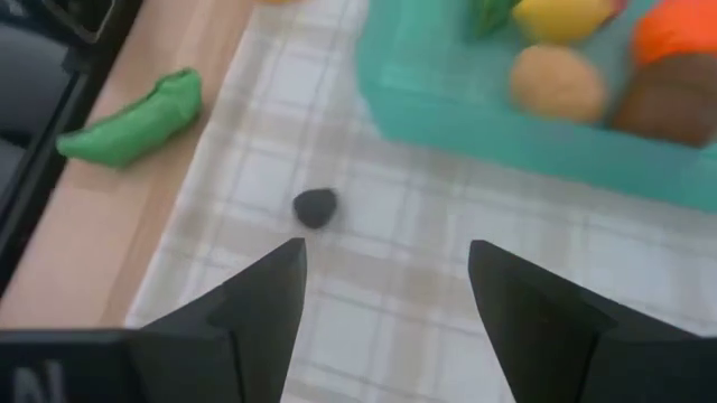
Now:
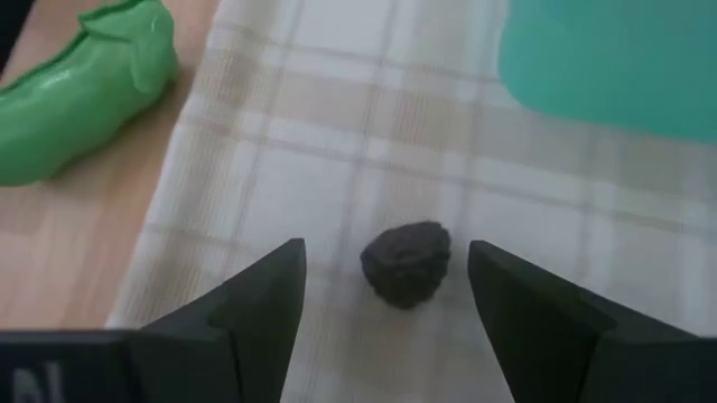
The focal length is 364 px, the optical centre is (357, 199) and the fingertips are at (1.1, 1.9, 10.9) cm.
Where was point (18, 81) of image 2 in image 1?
[118, 112]
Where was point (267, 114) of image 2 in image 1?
[250, 134]
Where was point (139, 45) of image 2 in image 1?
[184, 95]
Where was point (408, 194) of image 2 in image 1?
[320, 178]
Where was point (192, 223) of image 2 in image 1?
[207, 188]
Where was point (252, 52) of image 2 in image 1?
[245, 100]
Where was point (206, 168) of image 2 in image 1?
[216, 161]
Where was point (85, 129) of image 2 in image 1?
[151, 137]
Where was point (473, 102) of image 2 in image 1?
[358, 133]
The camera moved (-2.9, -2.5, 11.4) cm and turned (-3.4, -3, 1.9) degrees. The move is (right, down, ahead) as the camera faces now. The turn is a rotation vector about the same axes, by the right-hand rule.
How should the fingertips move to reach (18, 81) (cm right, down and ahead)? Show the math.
In image 1: (118, 112)
Lens distortion: small
Corrected for the turn = (118, 112) rotated by (3.4, 3, -1.9) degrees = (138, 100)
Parallax in x = 138 - 18 = 120 px
Pixels from centre = 138 - 357 = -219 px
Depth = (focal length * move right - pixels from centre * move ahead) / parallax = (364 * (-2.9) - (-219) * 11.4) / 120 = (-1055.6 - (-2496.6)) / 120 = 1441 / 120 = 12.0 cm
Right of the camera = (x - centre x) * depth / focal length = (18 - 357) * 12.0 / 364 = -11.2 cm
Down from the camera = (y - centre y) * depth / focal length = (81 - 199) * 12.0 / 364 = -3.9 cm
Offset = (right, down, depth) - fingertips = (-11.2, -3.9, 12.0) - (1.1, 1.9, 10.9) = (-12.3, -5.8, 1.1) cm
Between the fingers? no
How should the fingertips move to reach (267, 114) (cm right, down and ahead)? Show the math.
In image 1: (250, 134)
Lens distortion: small
Corrected for the turn = (250, 134) rotated by (3.4, 3, -1.9) degrees = (267, 116)
Parallax in y = 116 - 114 = 2 px, too small to triangulate
Depth by eye: about 12.9 cm
Right of the camera = (x - centre x) * depth / focal length = (267 - 357) * 12.9 / 364 = -3.2 cm
Down from the camera = (y - centre y) * depth / focal length = (114 - 199) * 12.9 / 364 = -3.0 cm
Offset = (right, down, depth) - fingertips = (-3.2, -3.0, 12.9) - (1.1, 1.9, 10.9) = (-4.3, -4.9, 2.0) cm
Between the fingers? no
